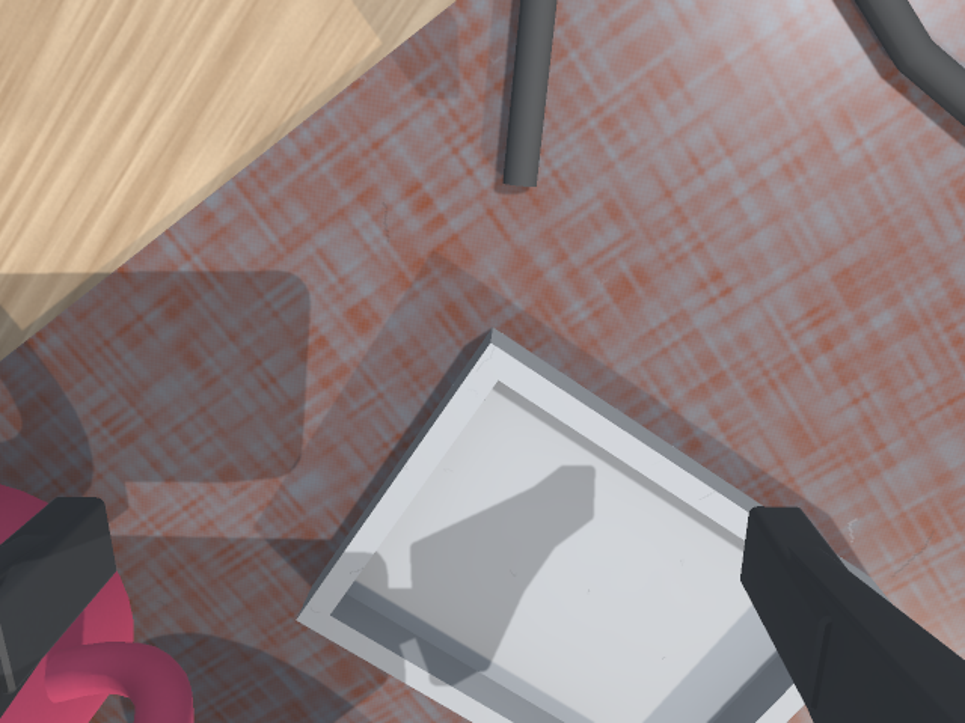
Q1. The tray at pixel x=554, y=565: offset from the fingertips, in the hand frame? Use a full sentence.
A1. In the end effector's own frame, reaching the tray takes a move of 0.023 m right, 0.037 m down and 0.049 m forward.

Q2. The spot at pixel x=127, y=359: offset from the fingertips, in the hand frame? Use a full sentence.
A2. In the end effector's own frame, reaching the spot at pixel x=127, y=359 takes a move of 0.069 m left, 0.008 m up and 0.056 m forward.

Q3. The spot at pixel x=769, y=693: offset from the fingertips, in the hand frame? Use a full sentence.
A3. In the end effector's own frame, reaching the spot at pixel x=769, y=693 takes a move of 0.071 m right, 0.064 m down and 0.041 m forward.

